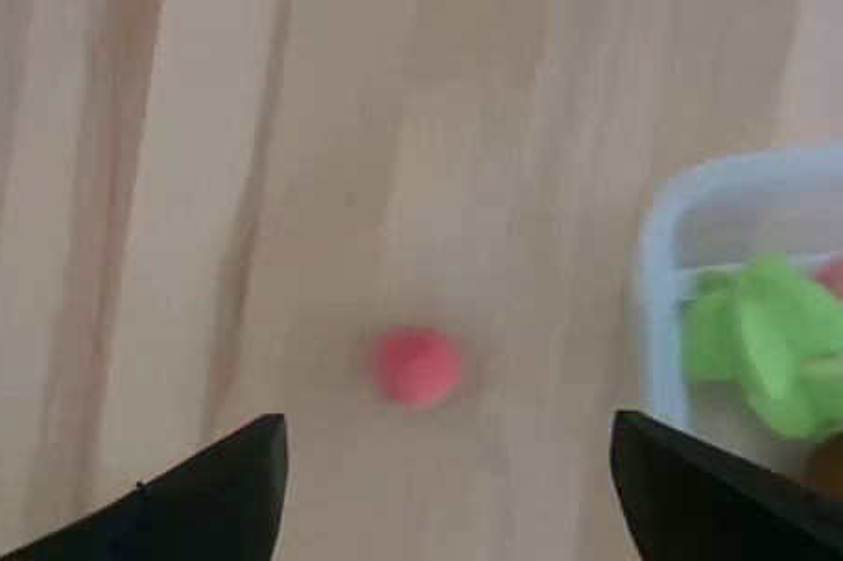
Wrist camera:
The small pink-red ball at pixel <414, 366> has a width of 0.034 metres.
